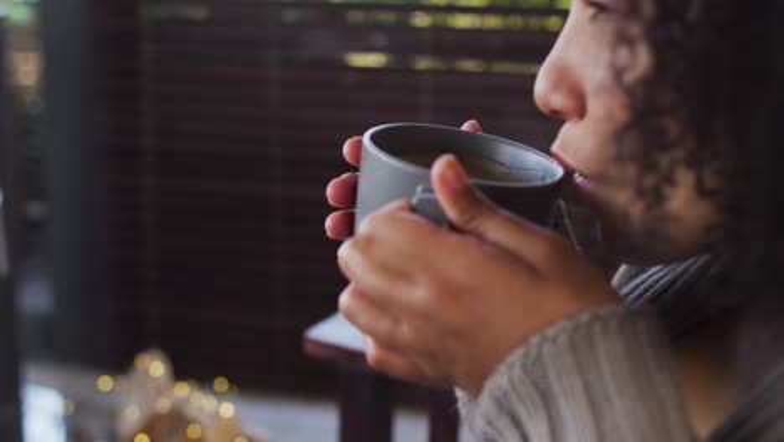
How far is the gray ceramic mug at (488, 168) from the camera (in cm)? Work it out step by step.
Endpoints: (358, 172), (564, 174)
Actual size: about 9.5 cm
Apparent size = sqrt((564 - 358)^2 + (174 - 172)^2) = 206 px
Focal length: about 1030 px
Depth = focal length * actual size / apparent size = 1030 * 9.5 / 206 = 47.5 cm
